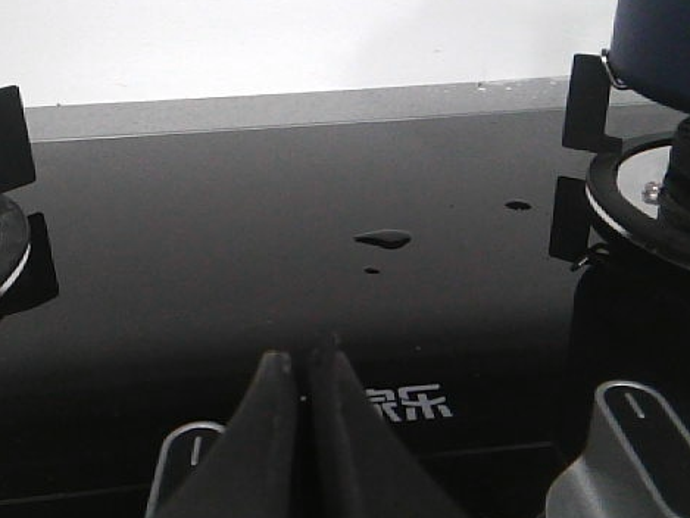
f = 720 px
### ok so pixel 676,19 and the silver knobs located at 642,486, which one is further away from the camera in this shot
pixel 676,19

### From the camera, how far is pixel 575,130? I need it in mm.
381mm

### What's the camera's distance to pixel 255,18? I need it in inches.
20.2in

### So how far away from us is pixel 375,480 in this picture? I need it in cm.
8.0cm

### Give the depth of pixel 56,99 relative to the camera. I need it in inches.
20.2in

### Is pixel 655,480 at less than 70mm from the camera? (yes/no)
no

